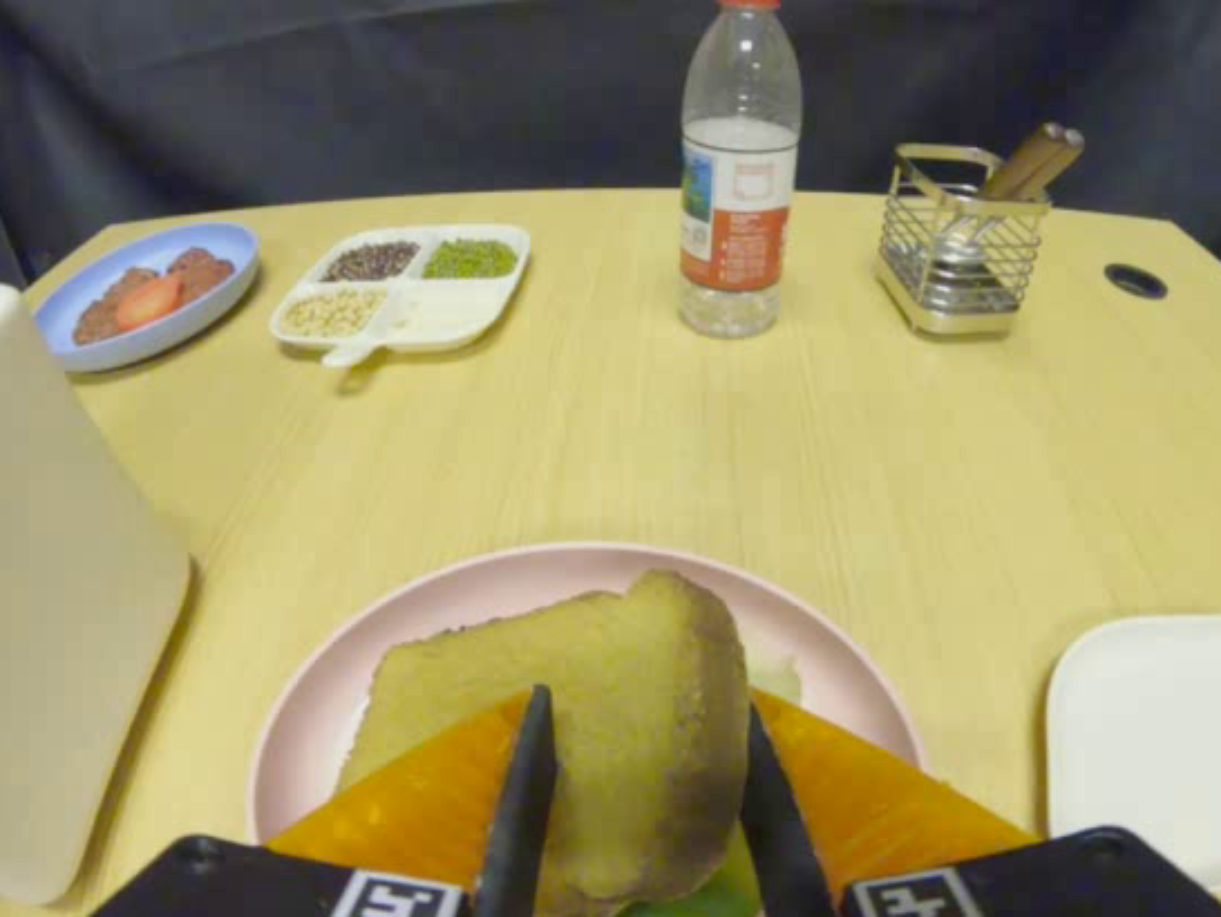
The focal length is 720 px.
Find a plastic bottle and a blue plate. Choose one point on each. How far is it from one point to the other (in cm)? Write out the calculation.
Plastic bottle: at (741, 112), depth: about 34.3 cm
Blue plate: at (215, 235), depth: about 52.7 cm
Difference across the image: about 42.7 cm
Depth difference = 52.7 - 34.3 = 18.4 cm
Distance = sqrt(difference across the image^2 + depth difference^2) = sqrt(42.7^2 + 18.4^2) = 46.5 cm
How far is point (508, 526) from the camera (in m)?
0.307
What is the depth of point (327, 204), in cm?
64.7
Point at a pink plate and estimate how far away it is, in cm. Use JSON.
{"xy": [522, 578], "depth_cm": 25.6}
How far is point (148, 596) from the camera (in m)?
0.220
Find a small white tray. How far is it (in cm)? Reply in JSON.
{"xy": [1188, 716], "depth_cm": 19.3}
